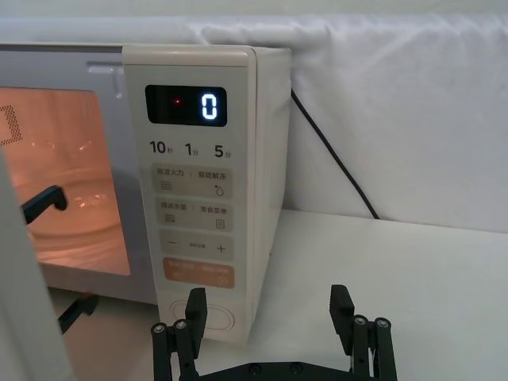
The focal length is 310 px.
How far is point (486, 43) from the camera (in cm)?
37.6
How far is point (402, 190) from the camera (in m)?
0.486
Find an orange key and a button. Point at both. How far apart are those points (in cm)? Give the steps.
Orange key: at (199, 272), depth ≈ 24.9 cm
Button: at (216, 320), depth ≈ 26.8 cm
Offset in the image plane ≈ 4.7 cm
Depth offset = 26.8 - 24.9 = 1.9 cm
Total distance = sqrt(offset in the image plane^2 + depth offset^2) = sqrt(4.7^2 + 1.9^2) = 5.1 cm
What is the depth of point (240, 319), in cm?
26.3
